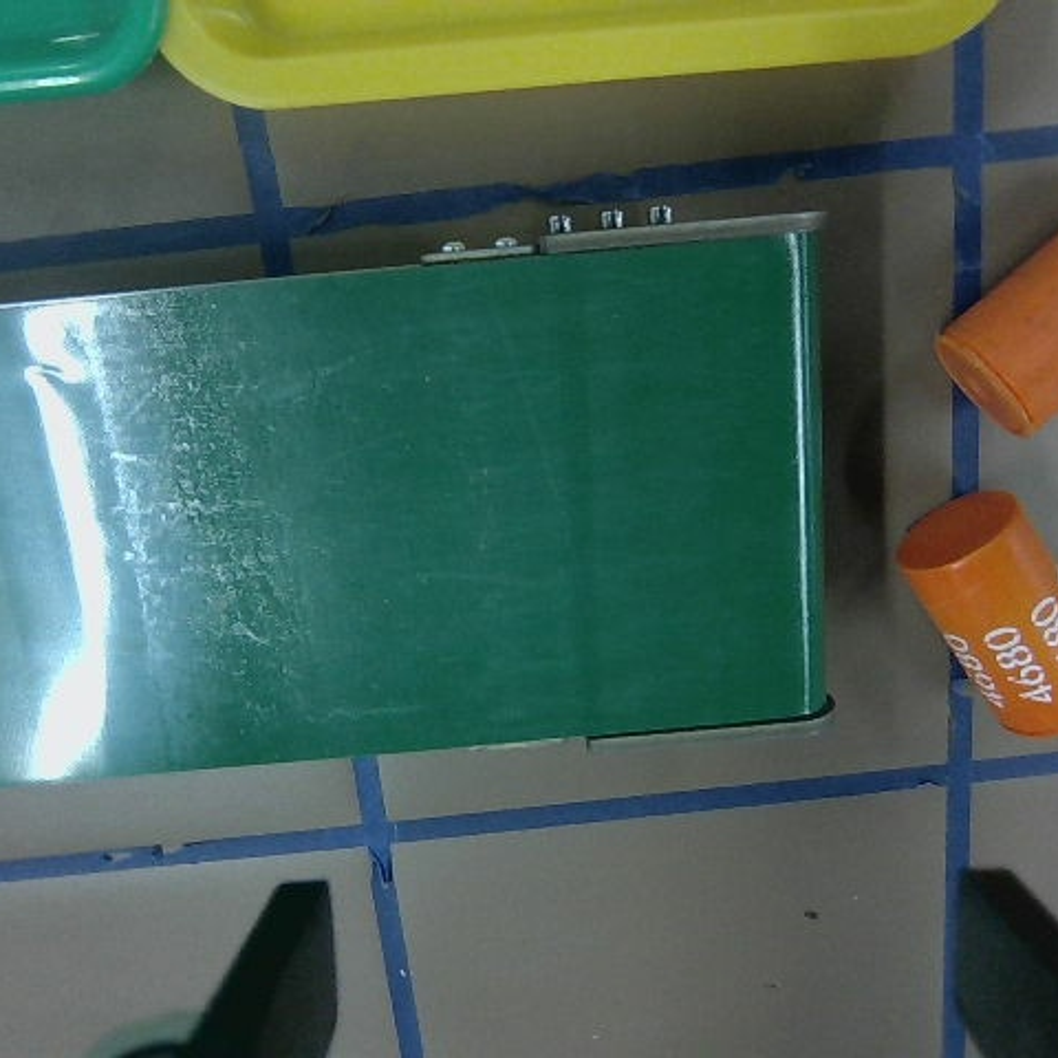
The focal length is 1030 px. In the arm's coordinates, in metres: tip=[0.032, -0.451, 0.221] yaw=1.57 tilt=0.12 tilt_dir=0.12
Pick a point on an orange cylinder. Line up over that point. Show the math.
Orange cylinder: at (990, 585)
Spot straight below the gripper: (593, 598)
Gap right in the picture ~ 0.135 m
Gap up in the picture ~ -0.008 m
Picture right, in the arm's axes = (cos(yaw), sin(yaw)) = (cos(1.57), sin(1.57)) = (0.001, 1.000)
Picture up, in the arm's axes = (-sin(yaw), cos(yaw)) = (-1.000, 0.001)
Move = gap right * picture right + gap up * picture up = 0.135 * (0.001, 1.000) + (-0.008) * (-1.000, 0.001) = (0.008, 0.135) m
New position = tip + move = (0.032, -0.451) + (0.008, 0.135) = (0.040, -0.316) m
Distance to move = sqrt(0.008**2 + 0.135**2) = 0.135 m
Lined up before moving (within 0.02 m)? 0.135 >= 0.02, so no
